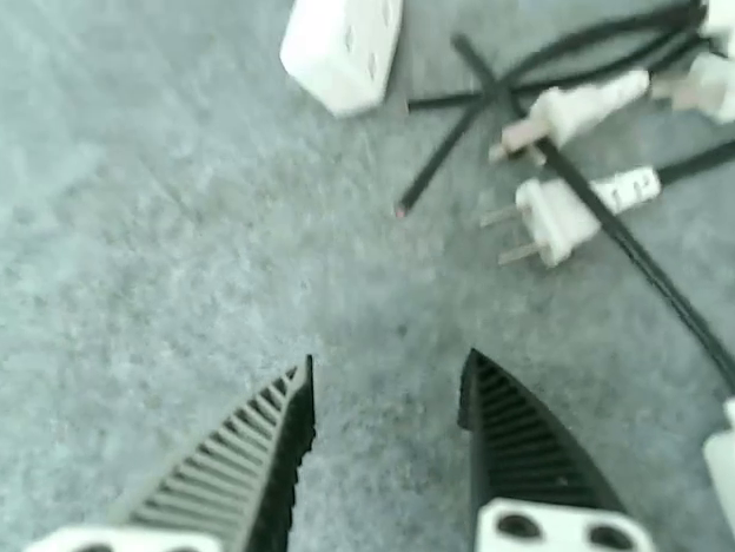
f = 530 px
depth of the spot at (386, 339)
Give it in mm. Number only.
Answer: 137
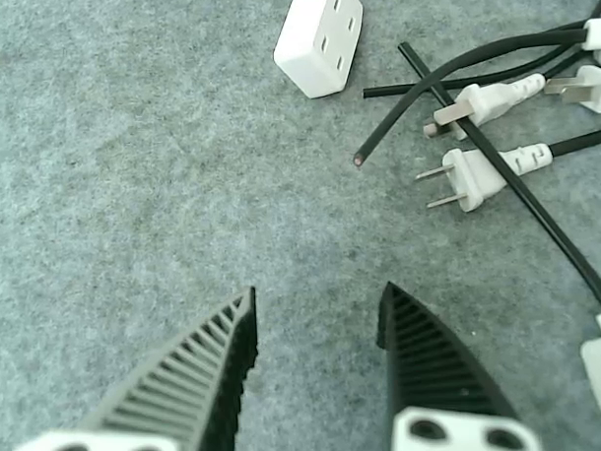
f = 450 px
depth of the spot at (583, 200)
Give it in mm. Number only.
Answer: 149
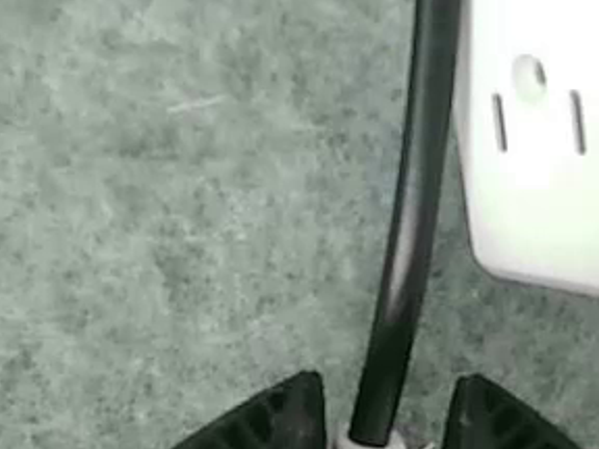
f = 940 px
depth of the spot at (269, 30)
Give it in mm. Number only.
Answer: 125
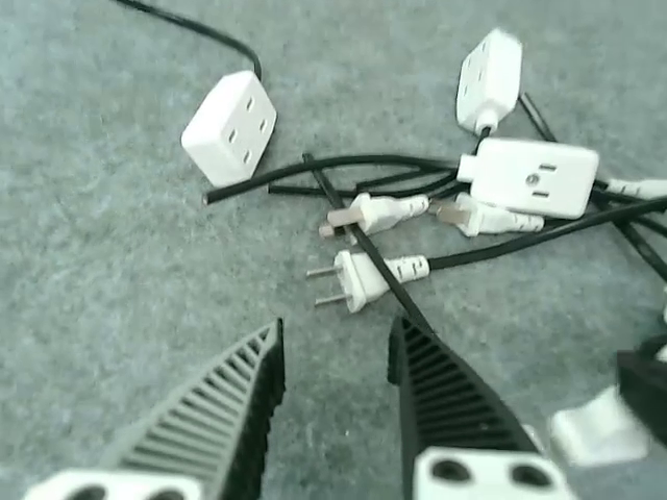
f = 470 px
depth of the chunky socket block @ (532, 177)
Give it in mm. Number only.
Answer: 196
